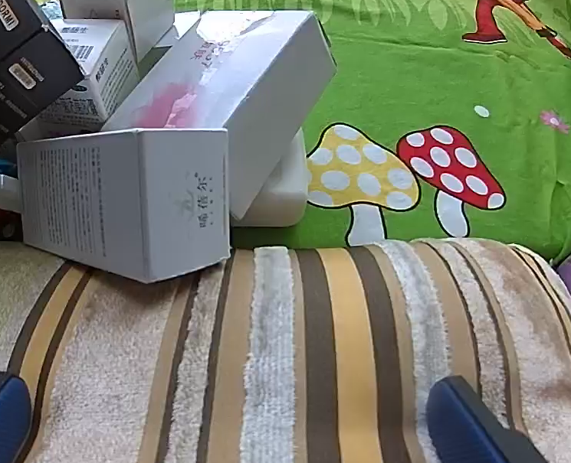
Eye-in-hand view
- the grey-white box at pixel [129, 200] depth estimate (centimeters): 12.3
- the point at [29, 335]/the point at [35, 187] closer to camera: point at [29, 335]
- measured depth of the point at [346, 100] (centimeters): 26.1
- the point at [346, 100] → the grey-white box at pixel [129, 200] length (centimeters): 17.2
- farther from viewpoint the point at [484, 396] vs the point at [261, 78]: point at [261, 78]
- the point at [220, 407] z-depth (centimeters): 9.5
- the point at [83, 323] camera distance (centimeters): 11.3
